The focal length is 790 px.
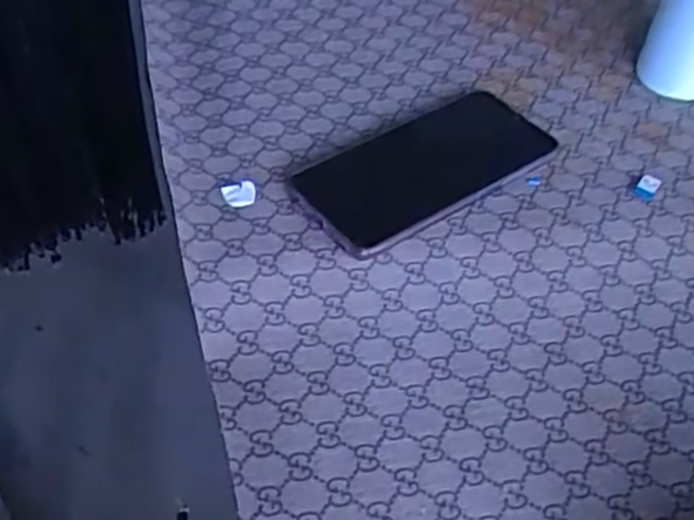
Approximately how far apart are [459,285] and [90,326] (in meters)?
0.852

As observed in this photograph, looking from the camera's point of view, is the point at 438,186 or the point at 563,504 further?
the point at 438,186

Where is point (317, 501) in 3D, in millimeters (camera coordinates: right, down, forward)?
(-13, 106, 347)

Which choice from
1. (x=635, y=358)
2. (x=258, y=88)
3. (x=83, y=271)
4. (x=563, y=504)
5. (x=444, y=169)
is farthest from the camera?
(x=83, y=271)

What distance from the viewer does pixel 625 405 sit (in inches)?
15.12

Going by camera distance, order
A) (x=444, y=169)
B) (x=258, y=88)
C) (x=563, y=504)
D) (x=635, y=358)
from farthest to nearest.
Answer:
(x=258, y=88) → (x=444, y=169) → (x=635, y=358) → (x=563, y=504)

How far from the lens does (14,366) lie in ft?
3.636

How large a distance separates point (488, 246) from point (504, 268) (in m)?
0.015

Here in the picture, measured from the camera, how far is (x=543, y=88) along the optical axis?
1.682 ft

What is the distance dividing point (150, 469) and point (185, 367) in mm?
151

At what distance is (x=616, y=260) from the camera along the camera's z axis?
427 millimetres

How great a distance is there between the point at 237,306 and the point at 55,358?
0.823 metres

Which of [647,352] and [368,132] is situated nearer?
[647,352]

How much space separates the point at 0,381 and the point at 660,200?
945 mm

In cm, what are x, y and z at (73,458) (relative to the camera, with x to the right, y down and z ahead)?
(-38.4, 27.9, 111.5)

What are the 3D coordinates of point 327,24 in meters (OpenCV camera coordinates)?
(-0.014, -0.163, 0.544)

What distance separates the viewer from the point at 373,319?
15.92 inches

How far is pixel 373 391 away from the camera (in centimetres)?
38.1

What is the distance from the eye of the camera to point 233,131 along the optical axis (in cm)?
47.6

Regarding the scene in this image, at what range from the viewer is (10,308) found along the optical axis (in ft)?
3.629

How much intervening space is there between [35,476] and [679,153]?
0.954 m

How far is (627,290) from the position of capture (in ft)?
1.374

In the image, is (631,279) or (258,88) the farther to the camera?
(258,88)
